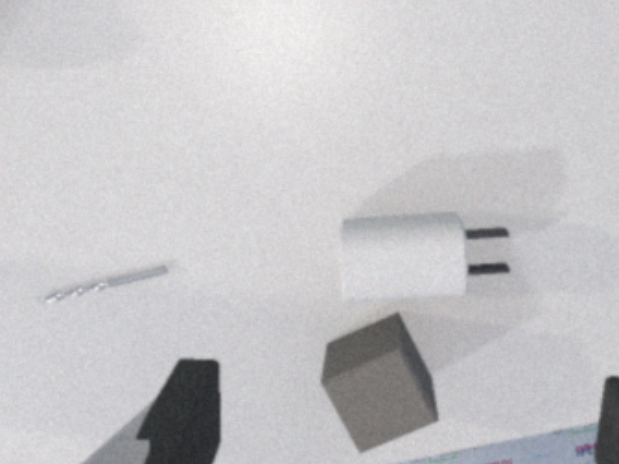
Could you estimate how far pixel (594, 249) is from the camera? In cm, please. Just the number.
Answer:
21.6
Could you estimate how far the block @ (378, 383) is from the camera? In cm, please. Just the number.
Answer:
20.8
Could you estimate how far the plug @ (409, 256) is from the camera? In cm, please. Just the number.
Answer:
19.6
